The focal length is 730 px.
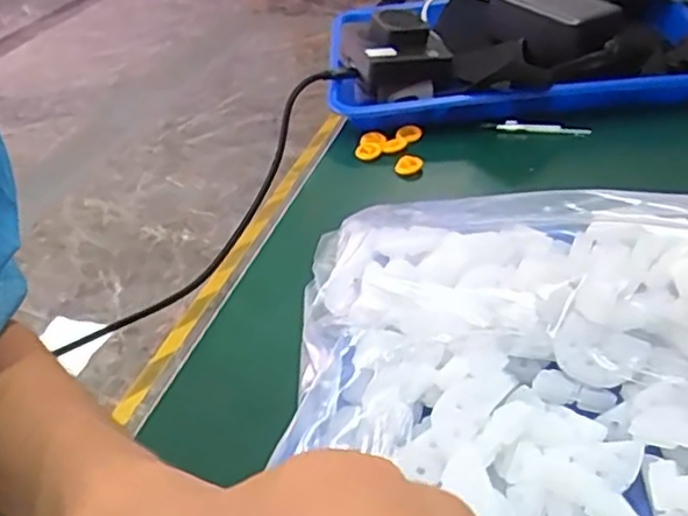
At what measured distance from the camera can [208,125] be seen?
2.280 m

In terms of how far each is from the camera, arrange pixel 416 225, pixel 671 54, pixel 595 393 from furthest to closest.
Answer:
1. pixel 671 54
2. pixel 416 225
3. pixel 595 393

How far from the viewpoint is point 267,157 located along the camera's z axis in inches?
77.71

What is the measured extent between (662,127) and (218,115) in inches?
74.78

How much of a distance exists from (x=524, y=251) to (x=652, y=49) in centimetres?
33.0

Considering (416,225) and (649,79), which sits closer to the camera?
(416,225)

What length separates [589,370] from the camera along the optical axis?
12.76 inches

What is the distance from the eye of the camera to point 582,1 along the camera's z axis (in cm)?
60.8

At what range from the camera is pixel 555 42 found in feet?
1.923

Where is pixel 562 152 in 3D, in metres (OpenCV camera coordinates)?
(0.168, -0.082, 0.554)

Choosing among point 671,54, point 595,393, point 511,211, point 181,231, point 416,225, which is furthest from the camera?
point 181,231

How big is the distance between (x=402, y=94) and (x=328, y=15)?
2.405 meters

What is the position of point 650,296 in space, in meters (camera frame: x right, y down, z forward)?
(0.142, 0.018, 0.334)

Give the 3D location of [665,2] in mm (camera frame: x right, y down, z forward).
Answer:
(293, -232, 648)

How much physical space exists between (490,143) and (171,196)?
1436 millimetres

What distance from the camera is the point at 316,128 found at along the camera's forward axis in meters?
2.111

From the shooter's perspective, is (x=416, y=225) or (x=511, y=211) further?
(x=416, y=225)

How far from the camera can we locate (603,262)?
356 millimetres

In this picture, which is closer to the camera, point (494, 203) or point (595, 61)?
point (494, 203)

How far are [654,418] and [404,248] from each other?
0.488 feet

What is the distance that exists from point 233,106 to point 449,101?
1.851 metres

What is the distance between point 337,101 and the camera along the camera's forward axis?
0.582 metres

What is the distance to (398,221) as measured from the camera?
1.327ft
